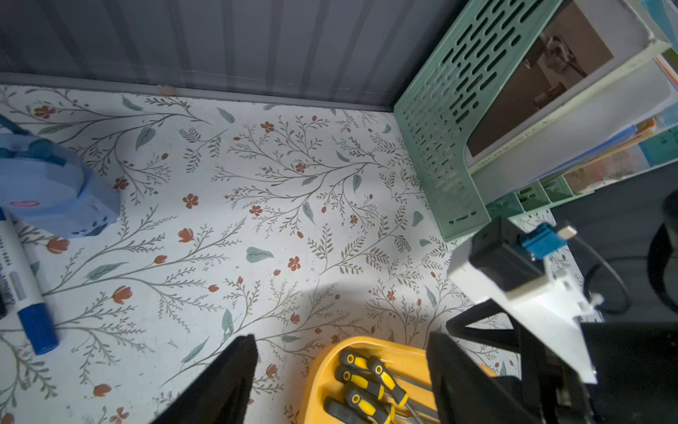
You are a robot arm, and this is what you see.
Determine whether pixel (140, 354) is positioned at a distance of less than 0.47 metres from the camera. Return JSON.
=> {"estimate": true}
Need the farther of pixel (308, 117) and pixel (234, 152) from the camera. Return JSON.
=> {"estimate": "pixel (308, 117)"}
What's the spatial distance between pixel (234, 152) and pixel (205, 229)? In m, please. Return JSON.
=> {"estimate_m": 0.104}
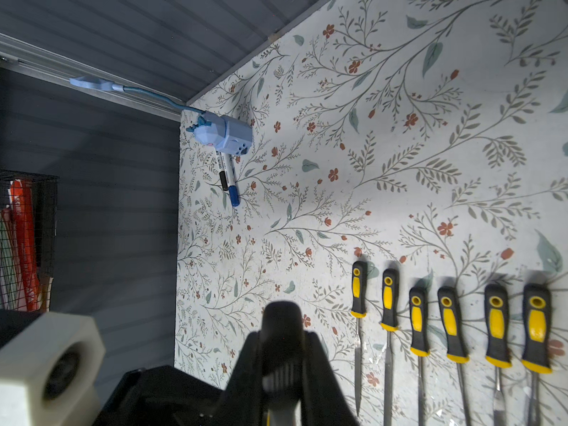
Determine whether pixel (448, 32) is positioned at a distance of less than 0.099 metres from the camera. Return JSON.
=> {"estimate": false}
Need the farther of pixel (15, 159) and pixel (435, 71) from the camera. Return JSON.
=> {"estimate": "pixel (15, 159)"}
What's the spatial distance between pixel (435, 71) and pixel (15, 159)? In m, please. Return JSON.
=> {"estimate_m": 0.733}
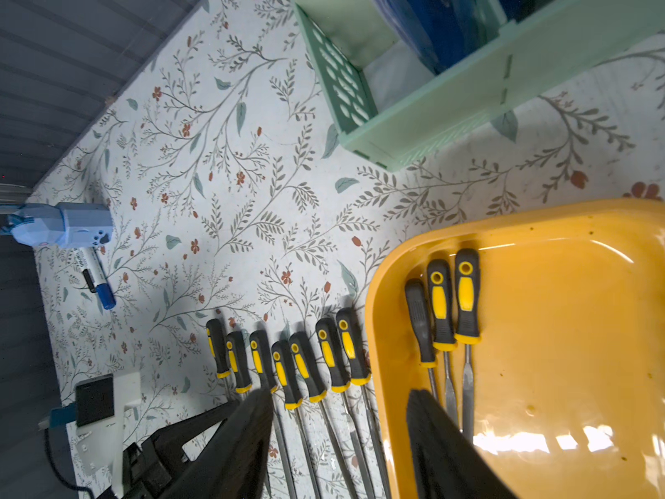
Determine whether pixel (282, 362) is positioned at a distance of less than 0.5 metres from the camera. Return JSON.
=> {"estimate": true}
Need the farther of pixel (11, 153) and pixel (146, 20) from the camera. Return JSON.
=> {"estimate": "pixel (11, 153)"}
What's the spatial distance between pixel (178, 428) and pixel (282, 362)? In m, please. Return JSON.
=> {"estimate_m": 0.127}
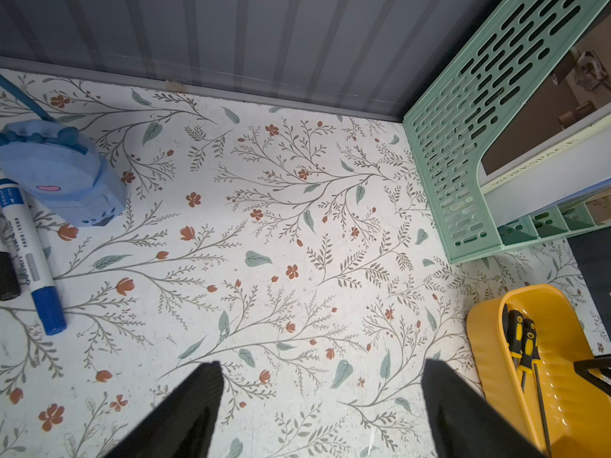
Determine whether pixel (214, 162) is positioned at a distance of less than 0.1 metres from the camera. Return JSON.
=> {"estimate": false}
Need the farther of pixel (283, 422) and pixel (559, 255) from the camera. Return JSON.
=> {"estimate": "pixel (559, 255)"}
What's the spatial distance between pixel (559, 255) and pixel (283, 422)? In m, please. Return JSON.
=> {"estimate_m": 0.576}
